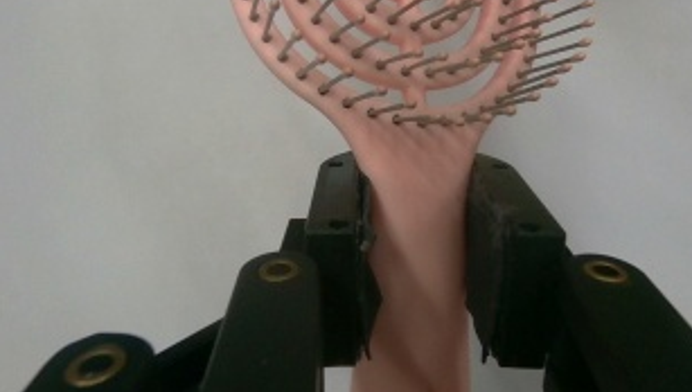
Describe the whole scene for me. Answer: A black two-jaw gripper reaches in from the bottom of the view, with its jaws on either side of the handle of a hairbrush. The brush head has a curved, open frame with rows of pin bristles, and its top is cut off by the edge of the photo. Behind it is a plain, pale grey surface.
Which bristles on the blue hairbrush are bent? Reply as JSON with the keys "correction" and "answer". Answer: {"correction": "The hairbrush is pink, not blue.", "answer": "No bristles are clearly bent; they appear as straight pins with rounded tips."}
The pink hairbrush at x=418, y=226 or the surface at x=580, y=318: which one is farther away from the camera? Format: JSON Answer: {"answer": "pink hairbrush at x=418, y=226"}
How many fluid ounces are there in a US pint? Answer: There are 16 US fluid ounces in a US pint.
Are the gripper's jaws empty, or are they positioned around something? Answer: The jaws are positioned on either side of a brush's handle.
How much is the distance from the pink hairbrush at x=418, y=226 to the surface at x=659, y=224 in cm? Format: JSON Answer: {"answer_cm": 16.8}
